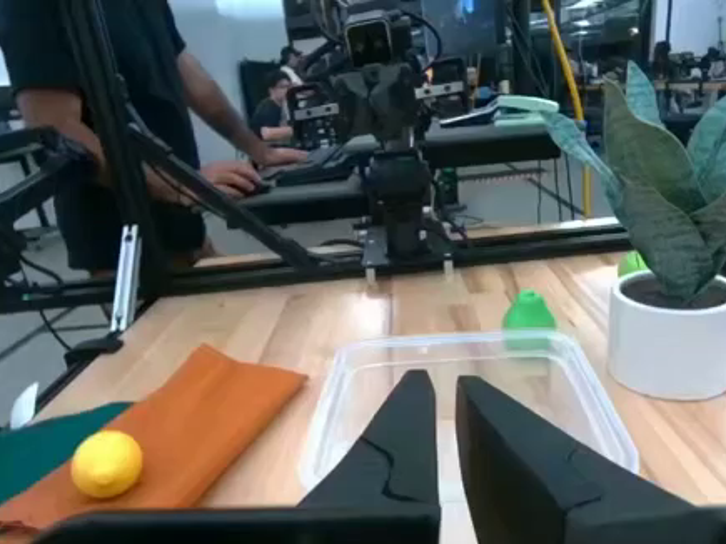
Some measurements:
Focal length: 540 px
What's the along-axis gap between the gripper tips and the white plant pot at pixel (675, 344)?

26.3 centimetres.

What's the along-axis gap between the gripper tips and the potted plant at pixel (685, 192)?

26.6 centimetres.

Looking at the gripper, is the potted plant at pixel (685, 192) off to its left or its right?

Right.

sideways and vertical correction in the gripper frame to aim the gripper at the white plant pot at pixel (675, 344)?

20.1 centimetres to the right; 10.8 centimetres down.

